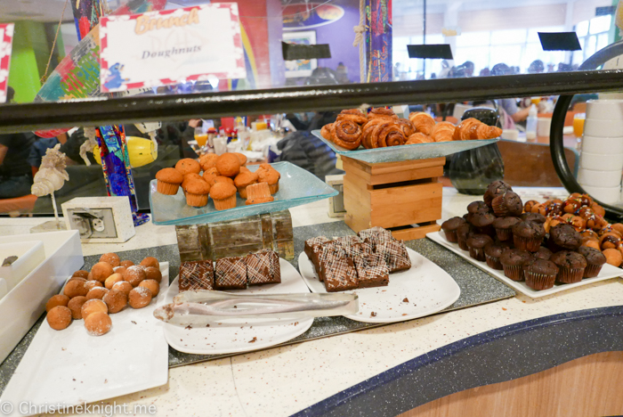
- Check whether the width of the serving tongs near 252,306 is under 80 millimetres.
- Yep
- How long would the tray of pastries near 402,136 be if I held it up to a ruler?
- 365 millimetres
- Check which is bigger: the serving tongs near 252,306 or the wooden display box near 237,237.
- The serving tongs
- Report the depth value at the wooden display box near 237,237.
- 911 millimetres
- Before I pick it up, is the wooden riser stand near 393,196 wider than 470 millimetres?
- Nope
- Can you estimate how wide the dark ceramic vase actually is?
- 133 millimetres
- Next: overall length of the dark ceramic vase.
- 221 millimetres
